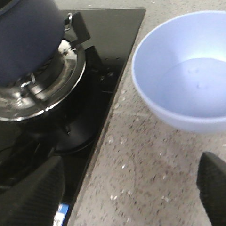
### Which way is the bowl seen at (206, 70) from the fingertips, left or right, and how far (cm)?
9.6 cm right

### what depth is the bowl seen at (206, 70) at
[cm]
29.3 cm

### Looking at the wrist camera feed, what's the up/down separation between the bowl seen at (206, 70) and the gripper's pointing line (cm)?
1.2 cm up

